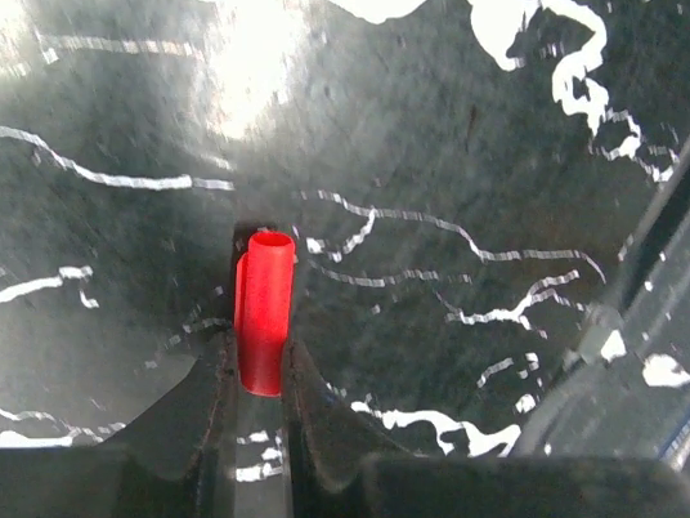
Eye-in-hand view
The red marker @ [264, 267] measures 1.4cm across.
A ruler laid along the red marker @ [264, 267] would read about 4.1cm.
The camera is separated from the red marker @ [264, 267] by 13.1cm.
